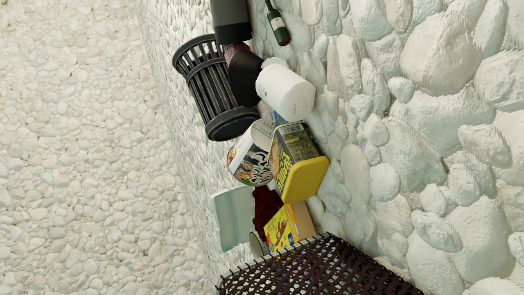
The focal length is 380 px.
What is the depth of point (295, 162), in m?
0.688
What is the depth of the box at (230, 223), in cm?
115.7
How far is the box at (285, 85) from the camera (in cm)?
69.6
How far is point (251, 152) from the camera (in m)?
0.780
